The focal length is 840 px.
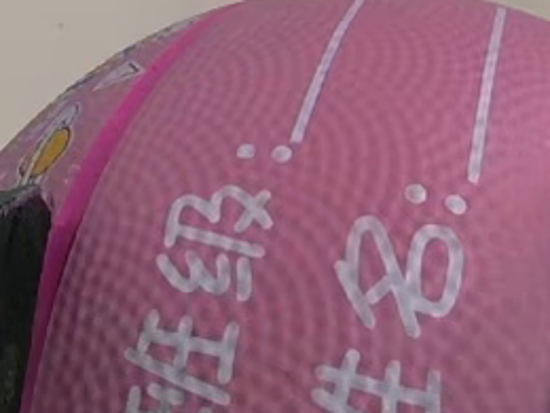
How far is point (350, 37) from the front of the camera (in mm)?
107

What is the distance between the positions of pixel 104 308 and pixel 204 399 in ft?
0.05

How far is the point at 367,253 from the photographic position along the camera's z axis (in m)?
0.09

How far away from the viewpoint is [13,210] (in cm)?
8.8

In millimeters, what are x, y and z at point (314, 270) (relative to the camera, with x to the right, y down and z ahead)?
(4, 6, 85)

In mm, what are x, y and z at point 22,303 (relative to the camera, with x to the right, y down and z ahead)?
(-27, 10, 90)

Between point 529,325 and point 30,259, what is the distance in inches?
2.10

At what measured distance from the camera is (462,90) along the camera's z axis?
98mm

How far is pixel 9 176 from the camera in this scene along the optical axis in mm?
124

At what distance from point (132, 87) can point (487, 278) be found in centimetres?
5.5

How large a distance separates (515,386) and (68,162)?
0.06 m

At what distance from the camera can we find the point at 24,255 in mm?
90

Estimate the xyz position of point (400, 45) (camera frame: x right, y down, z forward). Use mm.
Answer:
(16, -20, 104)

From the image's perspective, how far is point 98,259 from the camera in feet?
0.30

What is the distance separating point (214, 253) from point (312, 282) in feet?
0.04

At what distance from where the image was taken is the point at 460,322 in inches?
3.24

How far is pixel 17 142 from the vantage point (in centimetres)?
13.1
